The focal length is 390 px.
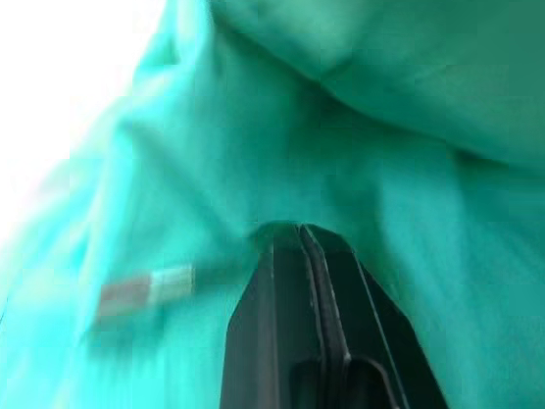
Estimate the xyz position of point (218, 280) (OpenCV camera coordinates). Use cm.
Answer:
(-1.2, 1.7, 8.8)

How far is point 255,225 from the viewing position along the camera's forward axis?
93 mm

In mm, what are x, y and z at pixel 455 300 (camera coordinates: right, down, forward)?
(39, 20, 82)

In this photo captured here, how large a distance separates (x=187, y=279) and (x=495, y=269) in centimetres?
6.8

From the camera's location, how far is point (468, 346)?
0.08 meters

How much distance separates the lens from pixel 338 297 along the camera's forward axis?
0.216ft

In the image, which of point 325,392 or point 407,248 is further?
point 407,248

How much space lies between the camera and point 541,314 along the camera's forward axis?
0.08m

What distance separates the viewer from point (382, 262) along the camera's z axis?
0.09m

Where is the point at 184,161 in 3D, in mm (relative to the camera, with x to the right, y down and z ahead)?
(-21, -10, 91)

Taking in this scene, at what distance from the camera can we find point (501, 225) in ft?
0.29

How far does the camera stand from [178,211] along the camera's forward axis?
9.1cm

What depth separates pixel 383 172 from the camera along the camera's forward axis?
0.09 metres

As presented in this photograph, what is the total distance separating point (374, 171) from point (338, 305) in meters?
0.04

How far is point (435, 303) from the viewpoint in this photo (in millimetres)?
82

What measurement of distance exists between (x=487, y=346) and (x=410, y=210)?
0.03 metres

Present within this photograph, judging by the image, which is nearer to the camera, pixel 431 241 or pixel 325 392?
pixel 325 392

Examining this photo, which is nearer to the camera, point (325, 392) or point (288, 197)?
point (325, 392)
